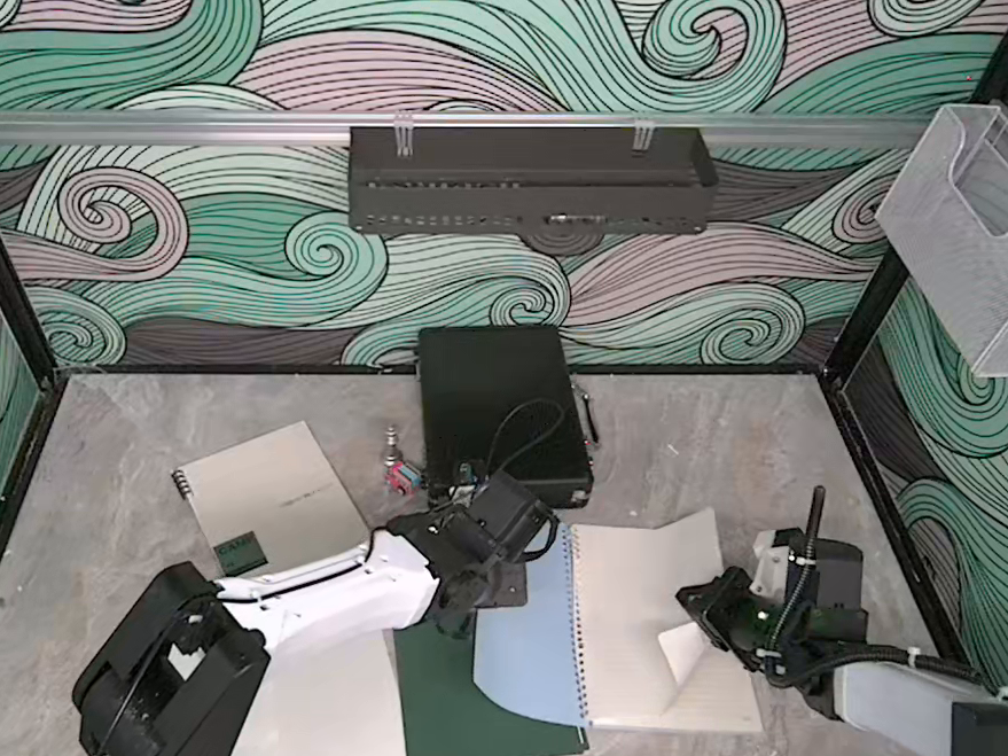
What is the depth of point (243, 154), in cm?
102.7
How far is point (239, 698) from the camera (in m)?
0.485
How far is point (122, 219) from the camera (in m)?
1.097
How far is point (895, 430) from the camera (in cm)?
115.1
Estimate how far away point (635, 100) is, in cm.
97.1
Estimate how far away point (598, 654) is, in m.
0.940
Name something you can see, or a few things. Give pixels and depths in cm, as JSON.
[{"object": "black case", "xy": [478, 382], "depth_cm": 116.6}]
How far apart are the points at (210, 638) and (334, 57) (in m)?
0.680
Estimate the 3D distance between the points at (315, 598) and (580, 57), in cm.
69.8
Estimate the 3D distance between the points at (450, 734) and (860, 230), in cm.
83.9
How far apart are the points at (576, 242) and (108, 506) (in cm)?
71.2
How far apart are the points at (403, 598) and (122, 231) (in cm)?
73.1
